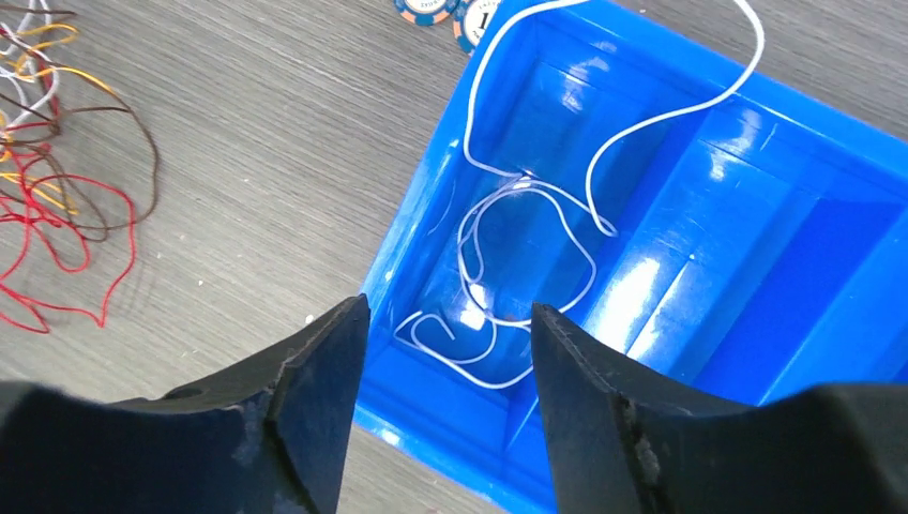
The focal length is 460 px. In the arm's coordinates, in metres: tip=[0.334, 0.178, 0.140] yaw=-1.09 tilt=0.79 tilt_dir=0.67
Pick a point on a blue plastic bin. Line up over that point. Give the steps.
Blue plastic bin: at (748, 297)
Where the gripper would land: (489, 264)
Error right in the image: about 0.139 m
Error up in the image: about -0.014 m
Image right, in the arm's axes = (cos(yaw), sin(yaw)) = (cos(-1.09), sin(-1.09)) = (0.462, -0.887)
Image up, in the arm's axes = (-sin(yaw), cos(yaw)) = (0.887, 0.462)
Move = error right * image right + error up * image up = 0.139 * (0.462, -0.887) + (-0.014) * (0.887, 0.462) = (0.052, -0.130) m
Target = tip + move = (0.334, 0.178) + (0.052, -0.130) = (0.386, 0.048) m
Length of the move = sqrt(0.052^2 + (-0.130)^2) = 0.140 m
Lined up before moving (within 0.02 m)? 0.140 >= 0.02, so no
